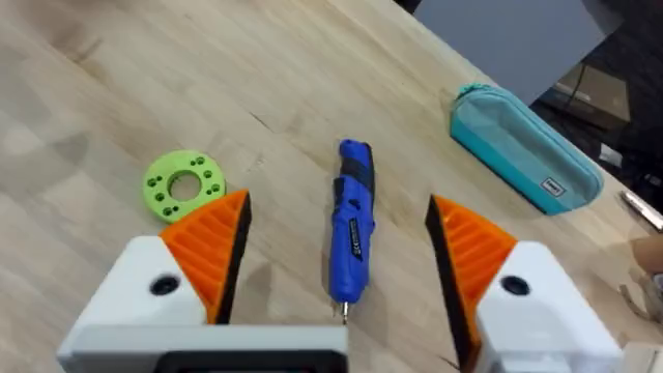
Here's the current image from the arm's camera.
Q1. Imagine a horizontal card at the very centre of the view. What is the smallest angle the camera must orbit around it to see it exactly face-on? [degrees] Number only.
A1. 21

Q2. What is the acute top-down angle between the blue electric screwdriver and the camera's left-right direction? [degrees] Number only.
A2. 87

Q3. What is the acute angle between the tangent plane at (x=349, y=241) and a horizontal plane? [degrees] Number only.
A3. 22

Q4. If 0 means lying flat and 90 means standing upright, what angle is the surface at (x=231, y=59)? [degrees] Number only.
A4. 0

